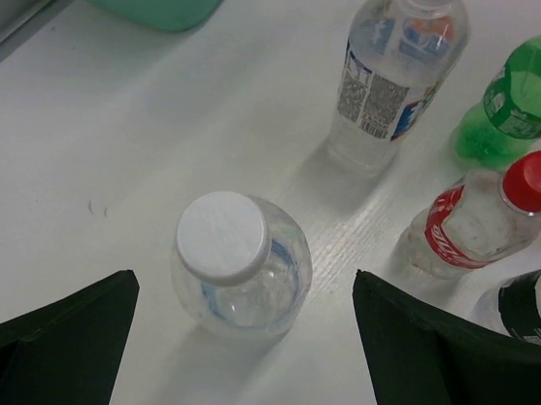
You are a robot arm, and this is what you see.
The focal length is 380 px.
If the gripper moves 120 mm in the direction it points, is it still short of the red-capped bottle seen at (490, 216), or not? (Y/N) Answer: N
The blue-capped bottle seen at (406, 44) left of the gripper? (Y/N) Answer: N
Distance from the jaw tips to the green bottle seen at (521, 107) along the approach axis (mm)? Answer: 159
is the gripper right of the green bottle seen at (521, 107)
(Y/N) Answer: N
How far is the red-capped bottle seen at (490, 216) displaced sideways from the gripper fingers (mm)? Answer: right by 145
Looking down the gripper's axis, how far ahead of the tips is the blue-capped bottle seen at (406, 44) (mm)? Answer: 142
